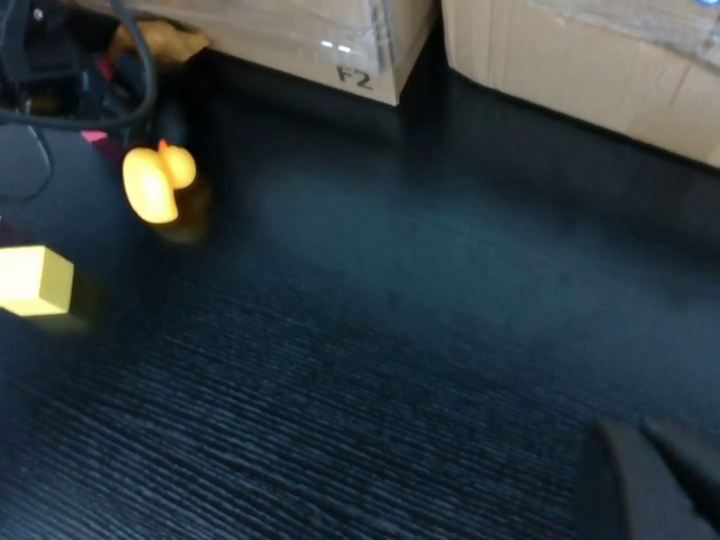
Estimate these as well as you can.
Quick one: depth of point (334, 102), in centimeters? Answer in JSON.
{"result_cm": 47.3}
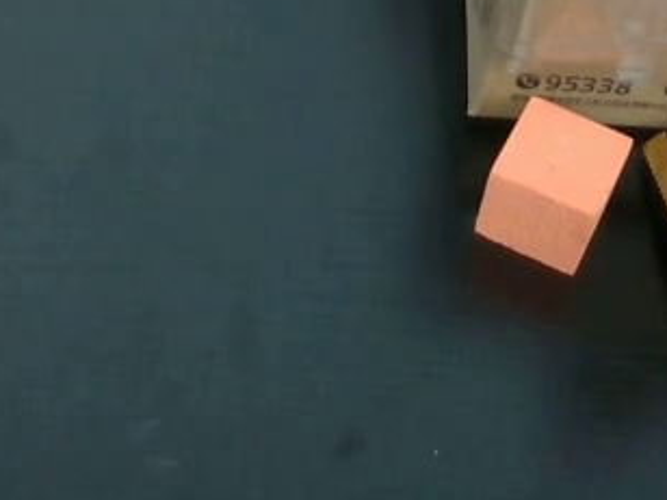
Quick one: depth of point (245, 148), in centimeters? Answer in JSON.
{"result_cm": 47.5}
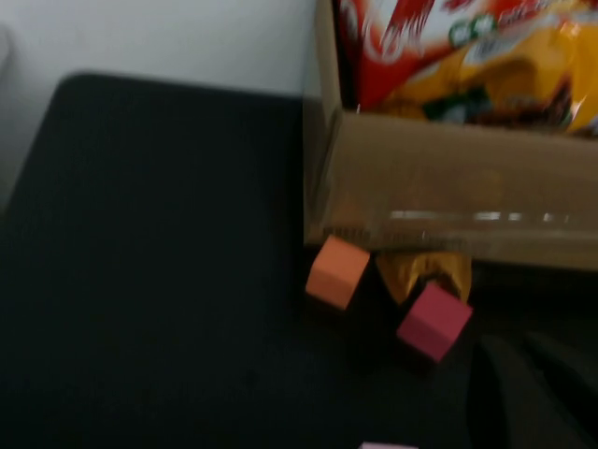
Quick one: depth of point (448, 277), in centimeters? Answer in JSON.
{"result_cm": 47.3}
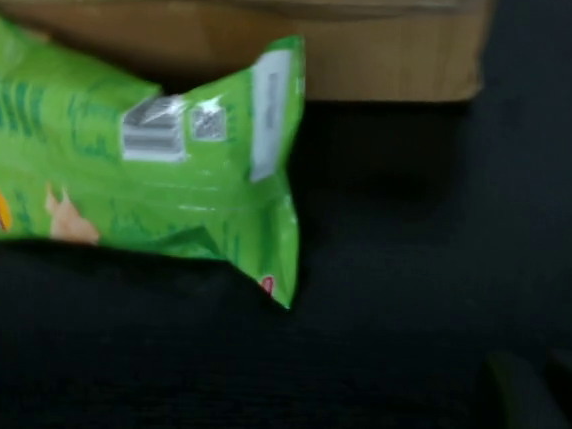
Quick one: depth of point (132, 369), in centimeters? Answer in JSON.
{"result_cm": 31.5}
